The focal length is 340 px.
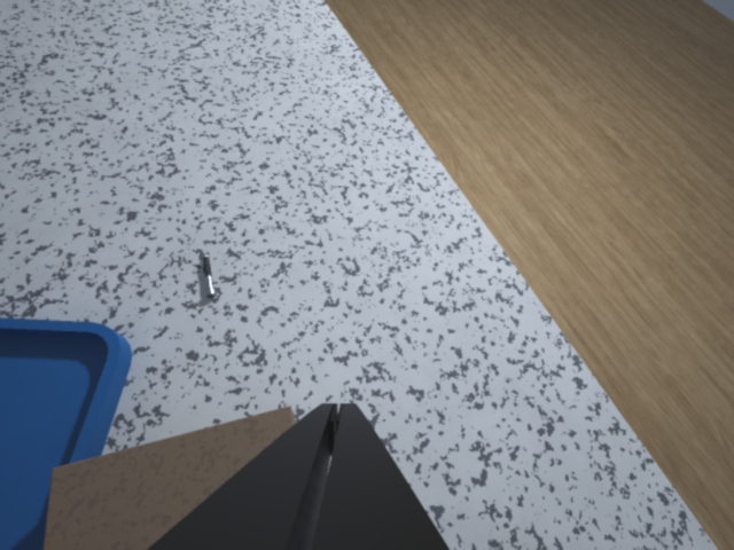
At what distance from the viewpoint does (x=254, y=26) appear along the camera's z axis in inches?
19.94

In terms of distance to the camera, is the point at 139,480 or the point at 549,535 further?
the point at 549,535

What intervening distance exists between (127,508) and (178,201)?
26.5 cm

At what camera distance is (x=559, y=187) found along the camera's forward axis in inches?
64.95

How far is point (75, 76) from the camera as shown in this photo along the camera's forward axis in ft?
1.341

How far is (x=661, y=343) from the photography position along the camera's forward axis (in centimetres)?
131.8

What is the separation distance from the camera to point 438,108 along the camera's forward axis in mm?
1806

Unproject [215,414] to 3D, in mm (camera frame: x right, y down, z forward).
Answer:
(-116, 107, 262)

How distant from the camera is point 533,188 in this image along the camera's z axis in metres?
1.621

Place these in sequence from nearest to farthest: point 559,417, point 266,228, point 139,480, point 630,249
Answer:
1. point 139,480
2. point 559,417
3. point 266,228
4. point 630,249

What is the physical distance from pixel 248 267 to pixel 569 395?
1.040 ft

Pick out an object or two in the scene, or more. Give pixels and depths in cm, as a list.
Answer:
- bolt (209,279): 30.5 cm

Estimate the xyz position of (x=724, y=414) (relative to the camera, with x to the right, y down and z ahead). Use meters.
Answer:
(1.268, 0.495, 1.216)

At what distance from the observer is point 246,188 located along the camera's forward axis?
36.6 centimetres

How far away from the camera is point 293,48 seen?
49.5cm

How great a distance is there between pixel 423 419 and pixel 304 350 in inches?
4.53

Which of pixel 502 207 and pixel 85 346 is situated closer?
pixel 85 346

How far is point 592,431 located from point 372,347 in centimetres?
20.3
